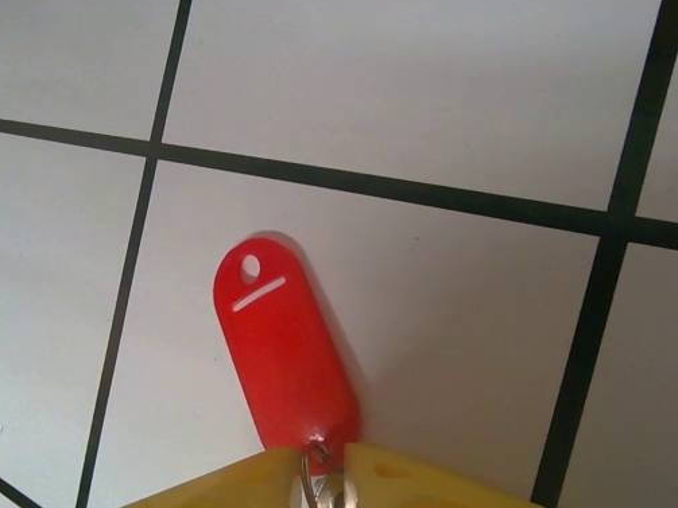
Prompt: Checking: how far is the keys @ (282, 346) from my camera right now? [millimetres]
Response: 103 millimetres or so.

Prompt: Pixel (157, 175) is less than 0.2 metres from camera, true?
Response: yep

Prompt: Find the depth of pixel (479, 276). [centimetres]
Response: The camera is 9.2 centimetres from pixel (479, 276).

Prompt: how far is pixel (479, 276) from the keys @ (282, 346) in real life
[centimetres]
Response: That's roughly 3.9 centimetres.

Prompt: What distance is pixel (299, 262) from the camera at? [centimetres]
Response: The camera is 10.6 centimetres from pixel (299, 262).

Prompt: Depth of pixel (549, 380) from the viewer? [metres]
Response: Looks like 0.086 metres.

